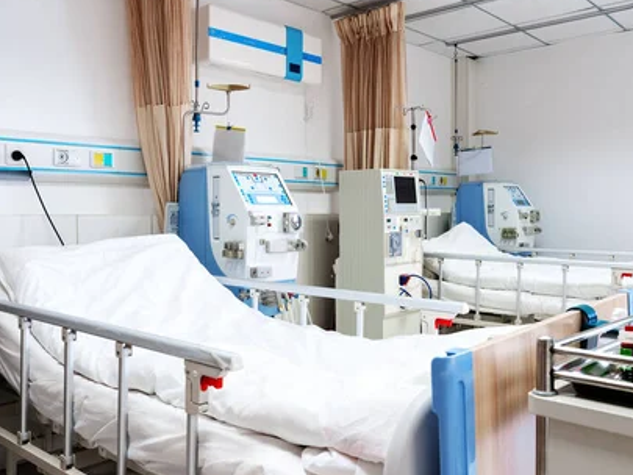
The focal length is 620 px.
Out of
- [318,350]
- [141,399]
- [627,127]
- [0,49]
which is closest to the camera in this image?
[141,399]

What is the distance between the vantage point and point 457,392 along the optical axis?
1080 millimetres

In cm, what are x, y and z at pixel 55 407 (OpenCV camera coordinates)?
(-85, 55, 201)

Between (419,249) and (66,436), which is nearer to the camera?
(66,436)

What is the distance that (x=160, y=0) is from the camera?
3.21 metres

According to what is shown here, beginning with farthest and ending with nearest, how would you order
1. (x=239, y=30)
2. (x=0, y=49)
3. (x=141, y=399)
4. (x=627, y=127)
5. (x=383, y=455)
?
(x=627, y=127)
(x=239, y=30)
(x=0, y=49)
(x=141, y=399)
(x=383, y=455)

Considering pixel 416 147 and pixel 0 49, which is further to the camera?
pixel 416 147

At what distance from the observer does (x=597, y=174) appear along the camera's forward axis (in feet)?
17.7

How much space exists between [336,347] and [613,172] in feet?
13.3

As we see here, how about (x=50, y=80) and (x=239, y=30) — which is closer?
(x=50, y=80)

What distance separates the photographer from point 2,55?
9.46 feet

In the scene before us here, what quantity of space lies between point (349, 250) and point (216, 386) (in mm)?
2898

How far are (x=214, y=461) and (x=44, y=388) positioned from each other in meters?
0.86

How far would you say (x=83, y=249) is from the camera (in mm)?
2678

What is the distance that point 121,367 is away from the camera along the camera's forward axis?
66.5 inches

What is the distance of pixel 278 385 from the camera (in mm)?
1596

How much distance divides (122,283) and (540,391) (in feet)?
6.40

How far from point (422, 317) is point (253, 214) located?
65.3 inches

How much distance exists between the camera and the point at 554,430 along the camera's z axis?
103 cm

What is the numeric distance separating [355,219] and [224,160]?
1196 mm

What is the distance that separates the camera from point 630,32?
203 inches

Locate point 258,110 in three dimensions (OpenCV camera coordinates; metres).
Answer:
(-0.39, -0.86, 4.15)

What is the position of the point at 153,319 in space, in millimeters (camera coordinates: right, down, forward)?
(-650, 328, 2463)
